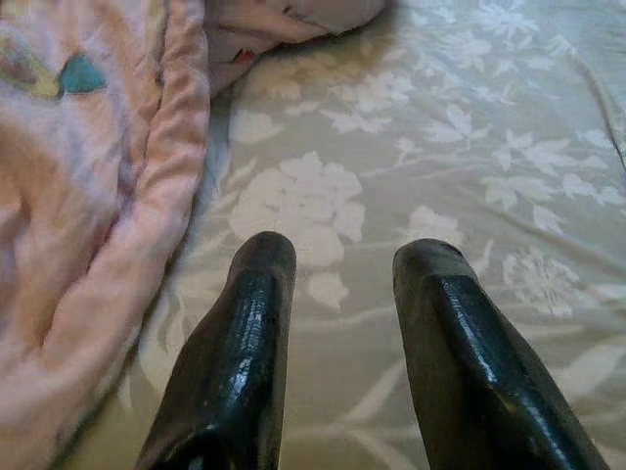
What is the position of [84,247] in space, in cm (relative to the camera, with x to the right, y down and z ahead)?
(-13.2, 0.5, 22.0)

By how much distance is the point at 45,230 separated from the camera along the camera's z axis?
217 millimetres

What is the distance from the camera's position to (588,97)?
39.8 cm

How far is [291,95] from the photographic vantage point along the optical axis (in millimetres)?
369

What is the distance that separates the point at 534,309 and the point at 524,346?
215mm

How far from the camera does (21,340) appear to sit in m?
0.20

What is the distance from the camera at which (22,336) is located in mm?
201

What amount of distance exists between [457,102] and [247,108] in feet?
0.66

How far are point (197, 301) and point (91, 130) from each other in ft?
0.44

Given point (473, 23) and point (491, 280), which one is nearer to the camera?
point (491, 280)

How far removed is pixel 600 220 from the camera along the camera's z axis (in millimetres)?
299

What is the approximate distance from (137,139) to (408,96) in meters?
0.25

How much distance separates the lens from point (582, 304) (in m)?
0.26

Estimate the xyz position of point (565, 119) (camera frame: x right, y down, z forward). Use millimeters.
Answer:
(238, -115, 375)

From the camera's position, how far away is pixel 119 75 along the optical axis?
0.928ft

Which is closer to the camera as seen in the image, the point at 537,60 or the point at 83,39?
the point at 83,39

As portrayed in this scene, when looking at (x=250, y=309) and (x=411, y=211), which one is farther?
(x=411, y=211)
